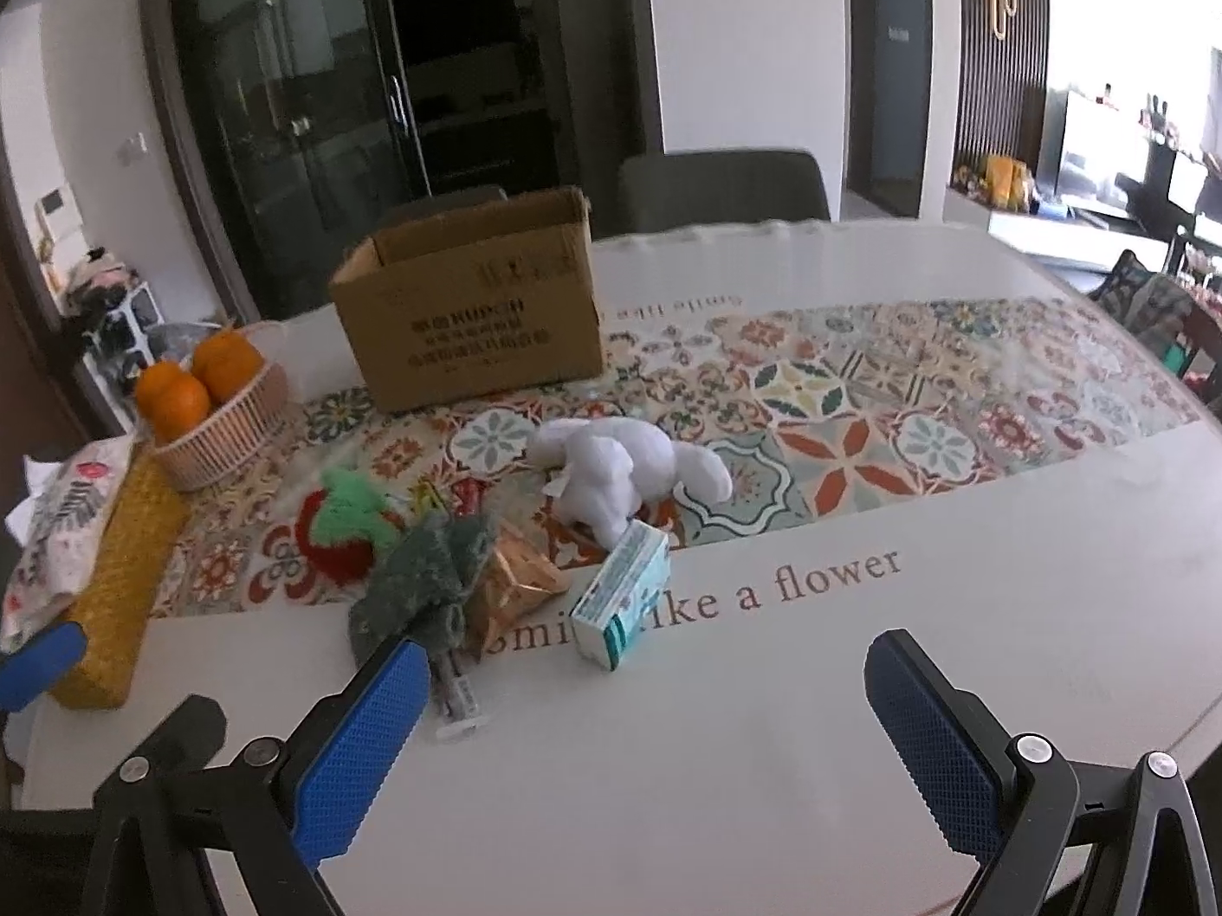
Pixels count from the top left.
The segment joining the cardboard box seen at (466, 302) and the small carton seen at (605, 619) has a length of twelve inches.
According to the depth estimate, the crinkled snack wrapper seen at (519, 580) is twelve inches from the camera.
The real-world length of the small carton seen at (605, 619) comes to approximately three inches.
